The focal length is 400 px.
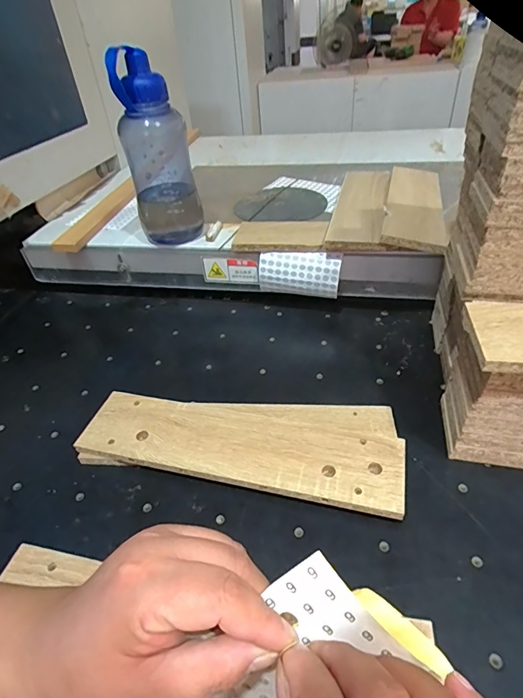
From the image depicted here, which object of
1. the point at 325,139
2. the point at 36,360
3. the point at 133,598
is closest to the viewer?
the point at 133,598

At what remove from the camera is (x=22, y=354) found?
0.694 metres

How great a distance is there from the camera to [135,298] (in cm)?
78.4

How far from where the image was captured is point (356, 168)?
899mm

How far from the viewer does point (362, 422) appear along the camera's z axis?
1.617 ft

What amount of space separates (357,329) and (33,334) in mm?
566

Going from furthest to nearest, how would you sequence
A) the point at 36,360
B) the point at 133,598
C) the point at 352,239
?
the point at 36,360 > the point at 352,239 > the point at 133,598

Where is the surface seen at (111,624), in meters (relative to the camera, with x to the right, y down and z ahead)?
(-0.060, 0.111, 0.163)

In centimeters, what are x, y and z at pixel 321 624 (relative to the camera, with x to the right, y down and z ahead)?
(2.7, 12.5, 18.4)

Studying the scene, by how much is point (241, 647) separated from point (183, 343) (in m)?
0.533

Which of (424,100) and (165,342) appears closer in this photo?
(165,342)

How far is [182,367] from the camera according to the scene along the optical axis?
2.059 feet

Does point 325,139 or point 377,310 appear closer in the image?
point 377,310

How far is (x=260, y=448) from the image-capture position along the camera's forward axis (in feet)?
1.518

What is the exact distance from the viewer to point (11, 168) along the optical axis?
2.525ft

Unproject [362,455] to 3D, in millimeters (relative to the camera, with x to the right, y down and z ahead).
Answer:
(111, 117, 444)

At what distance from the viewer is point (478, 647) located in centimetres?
32.7

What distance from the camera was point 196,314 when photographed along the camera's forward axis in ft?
2.423

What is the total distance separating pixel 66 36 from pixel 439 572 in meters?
1.256

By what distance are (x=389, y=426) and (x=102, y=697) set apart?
39.1 centimetres

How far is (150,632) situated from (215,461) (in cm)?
29.3

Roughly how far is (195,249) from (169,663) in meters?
0.619

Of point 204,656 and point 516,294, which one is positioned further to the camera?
point 516,294
